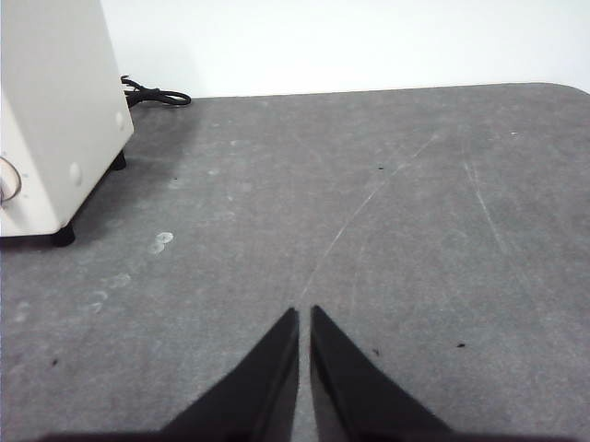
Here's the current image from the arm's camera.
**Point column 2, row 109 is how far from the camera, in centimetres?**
26.4 centimetres from the camera.

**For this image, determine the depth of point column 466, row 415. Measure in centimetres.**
Roughly 21.8 centimetres.

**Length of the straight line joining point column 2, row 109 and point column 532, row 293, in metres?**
Roughly 0.372 metres in a straight line.

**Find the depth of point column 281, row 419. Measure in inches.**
Estimated at 3.5 inches.

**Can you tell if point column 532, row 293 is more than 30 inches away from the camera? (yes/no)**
no

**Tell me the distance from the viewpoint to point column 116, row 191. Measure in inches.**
Roughly 16.8 inches from the viewpoint.

